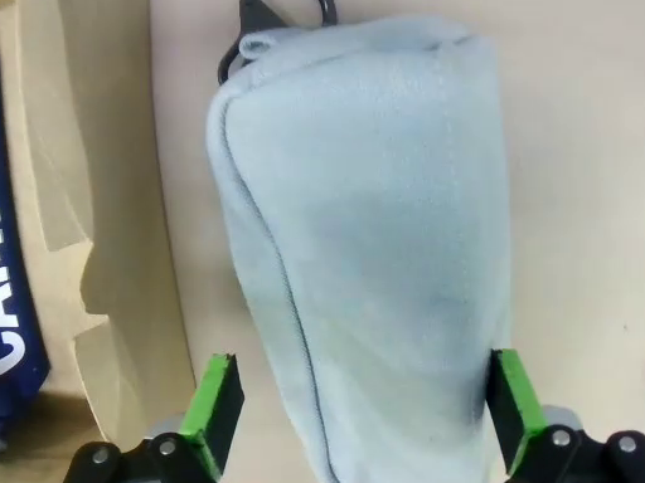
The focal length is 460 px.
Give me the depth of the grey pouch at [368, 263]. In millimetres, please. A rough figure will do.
The camera is 122 millimeters from the grey pouch at [368, 263].
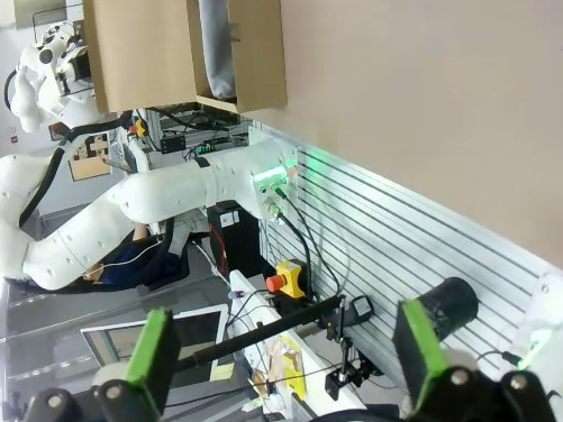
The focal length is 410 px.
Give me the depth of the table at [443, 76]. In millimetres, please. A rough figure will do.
The camera is 355 millimeters from the table at [443, 76].
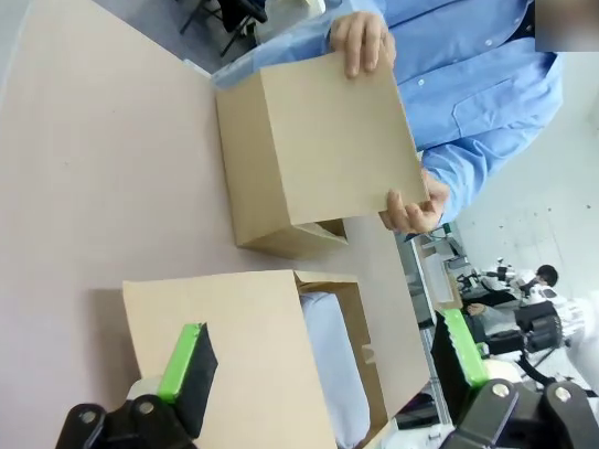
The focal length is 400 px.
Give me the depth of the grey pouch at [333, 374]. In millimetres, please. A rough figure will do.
The camera is 457 millimeters from the grey pouch at [333, 374].
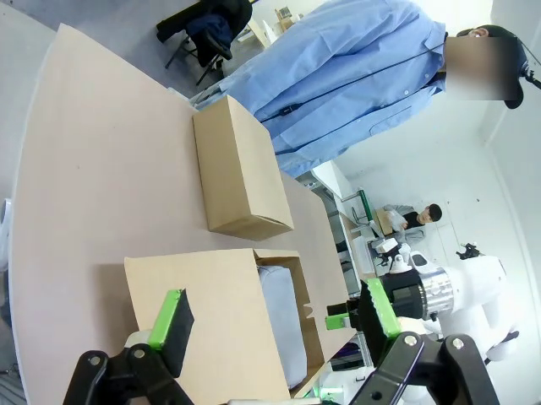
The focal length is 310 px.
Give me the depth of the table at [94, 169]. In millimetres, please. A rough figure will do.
The camera is 326 millimeters from the table at [94, 169].
